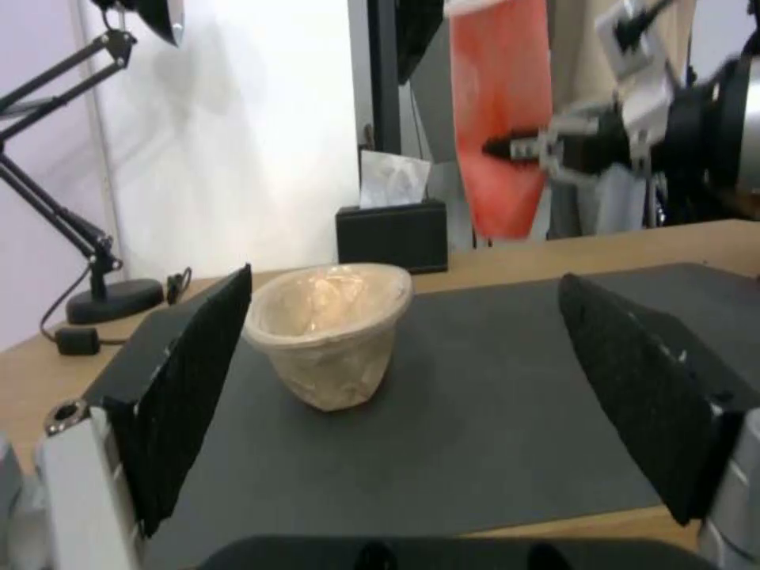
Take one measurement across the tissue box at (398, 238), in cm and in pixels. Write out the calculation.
True size: about 19.6 cm
Opposite edges: (337, 242), (446, 235)
Size in pixels = sqrt((446 - 337)^2 + (242 - 235)^2) = 109 px
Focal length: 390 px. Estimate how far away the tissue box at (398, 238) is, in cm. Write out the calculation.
Depth = focal length * true size / size in pixels = 390 * 19.6 / 109 = 70.1 cm
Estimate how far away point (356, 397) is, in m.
0.33
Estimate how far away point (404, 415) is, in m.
0.33
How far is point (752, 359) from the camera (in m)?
0.36
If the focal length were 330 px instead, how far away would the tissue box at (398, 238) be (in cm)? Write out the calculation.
Depth = focal length * true size / size in pixels = 330 * 19.6 / 109 = 59.3 cm
